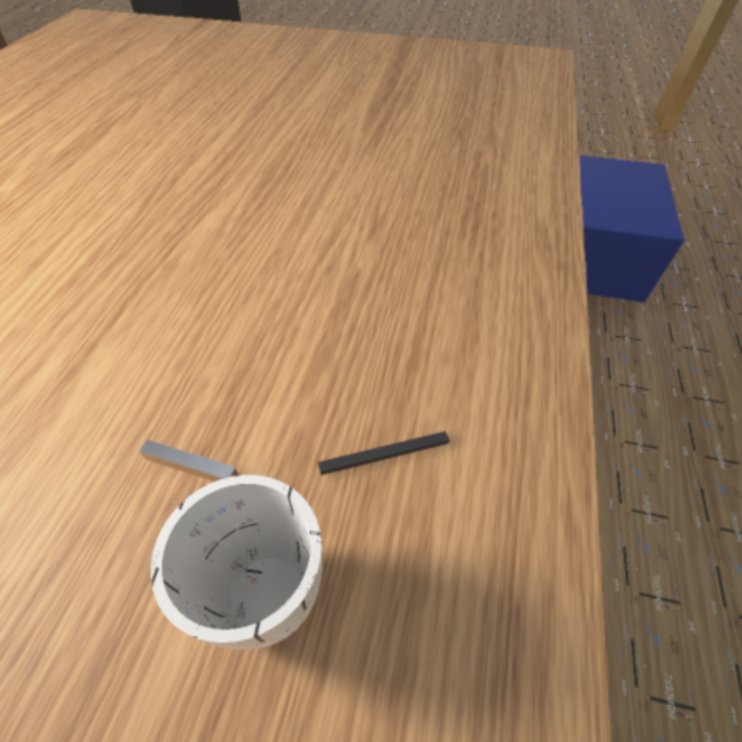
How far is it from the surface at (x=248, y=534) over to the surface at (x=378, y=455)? 110 millimetres.
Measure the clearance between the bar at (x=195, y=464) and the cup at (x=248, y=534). 50 millimetres.
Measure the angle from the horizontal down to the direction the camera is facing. 50 deg.
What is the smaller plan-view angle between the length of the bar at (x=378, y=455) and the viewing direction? 73 deg.
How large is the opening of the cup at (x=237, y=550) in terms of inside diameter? 70 millimetres.
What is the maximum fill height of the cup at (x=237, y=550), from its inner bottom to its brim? 83 millimetres.
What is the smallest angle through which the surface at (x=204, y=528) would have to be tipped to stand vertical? 5 deg.
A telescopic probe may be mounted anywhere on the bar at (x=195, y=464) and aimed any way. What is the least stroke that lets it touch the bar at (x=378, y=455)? 58 millimetres.
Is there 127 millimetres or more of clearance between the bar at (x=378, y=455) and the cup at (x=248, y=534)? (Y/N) N.
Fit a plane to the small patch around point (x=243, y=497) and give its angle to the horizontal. 87 deg.
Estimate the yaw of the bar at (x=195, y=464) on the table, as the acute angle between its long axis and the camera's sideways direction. 18 deg.
